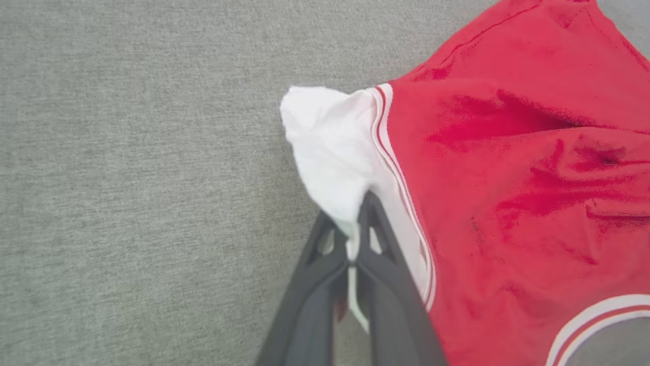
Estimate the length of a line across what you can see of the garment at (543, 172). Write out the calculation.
Real size ≈ 23.2 cm
Endpoints: (451, 38), (643, 316)
Size in the image = √((643 − 451)² + (316 − 38)²) = 338 px
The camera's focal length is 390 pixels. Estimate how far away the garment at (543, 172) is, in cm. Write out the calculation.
Distance from the camera = focal length × real size ÷ size in the image = 390 × 23.2 ÷ 338 = 26.8 cm
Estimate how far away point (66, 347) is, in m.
0.147
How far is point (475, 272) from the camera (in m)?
0.221
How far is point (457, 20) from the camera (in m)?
0.306
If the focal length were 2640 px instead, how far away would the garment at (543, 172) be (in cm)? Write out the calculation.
Distance from the camera = focal length × real size ÷ size in the image = 2640 × 23.2 ÷ 338 = 181.2 cm
